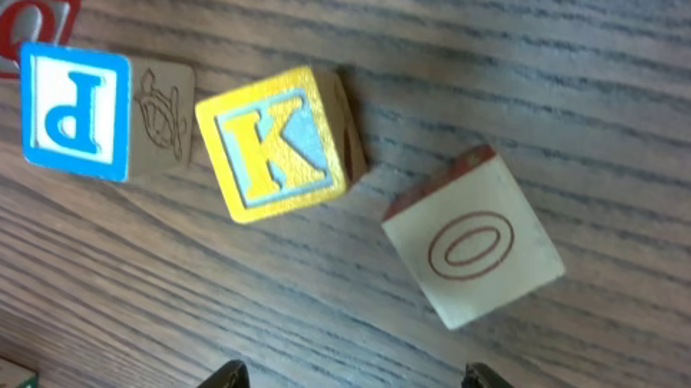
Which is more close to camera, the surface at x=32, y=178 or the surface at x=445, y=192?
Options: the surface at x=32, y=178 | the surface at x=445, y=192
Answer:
the surface at x=445, y=192
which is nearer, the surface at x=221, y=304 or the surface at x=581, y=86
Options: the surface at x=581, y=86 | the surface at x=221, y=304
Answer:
the surface at x=581, y=86
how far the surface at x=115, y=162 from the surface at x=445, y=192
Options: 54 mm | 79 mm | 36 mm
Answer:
79 mm
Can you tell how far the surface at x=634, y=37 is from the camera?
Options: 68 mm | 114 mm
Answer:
114 mm
